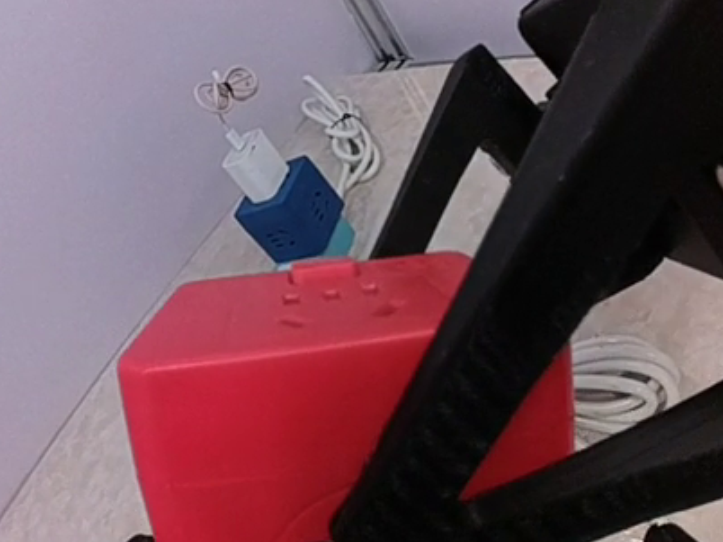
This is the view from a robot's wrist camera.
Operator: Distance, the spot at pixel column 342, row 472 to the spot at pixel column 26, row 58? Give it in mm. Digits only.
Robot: 616
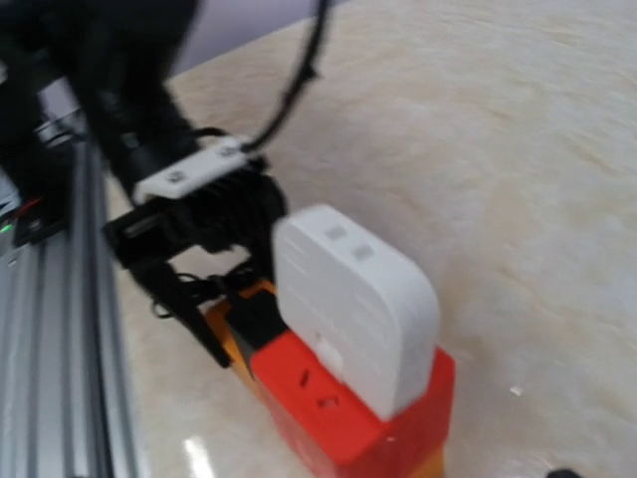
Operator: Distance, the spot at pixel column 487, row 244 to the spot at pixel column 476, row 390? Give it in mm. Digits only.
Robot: 108
